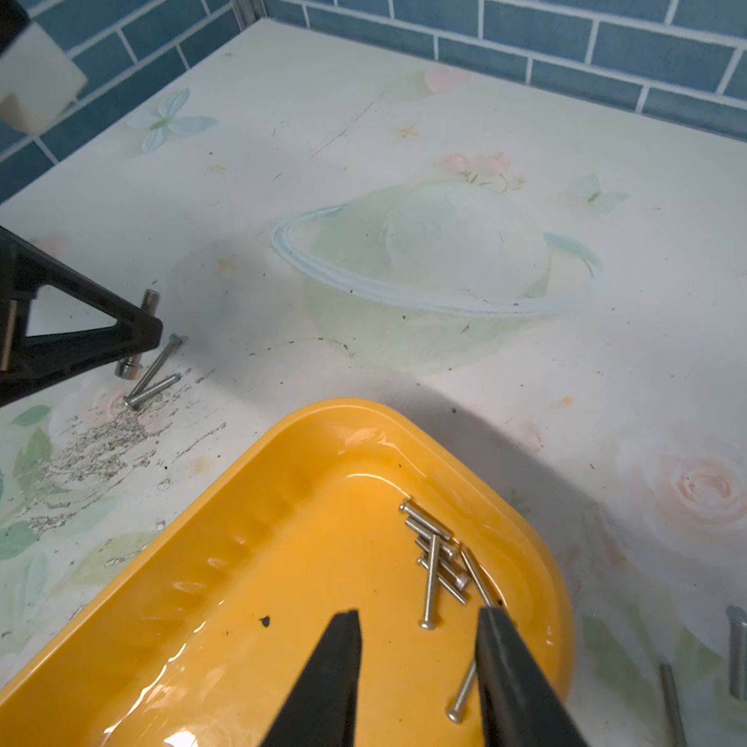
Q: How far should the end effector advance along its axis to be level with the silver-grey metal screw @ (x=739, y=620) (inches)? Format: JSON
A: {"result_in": 3.1}
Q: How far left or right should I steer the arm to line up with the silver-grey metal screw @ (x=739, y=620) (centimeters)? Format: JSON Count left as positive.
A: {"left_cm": -16.6}
